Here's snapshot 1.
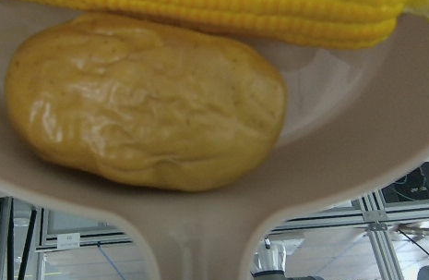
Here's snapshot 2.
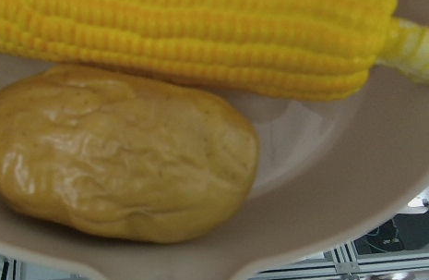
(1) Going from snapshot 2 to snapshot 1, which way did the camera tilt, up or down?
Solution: down
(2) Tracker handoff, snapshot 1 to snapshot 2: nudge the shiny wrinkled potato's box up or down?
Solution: down
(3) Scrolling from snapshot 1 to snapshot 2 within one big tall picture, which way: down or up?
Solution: up
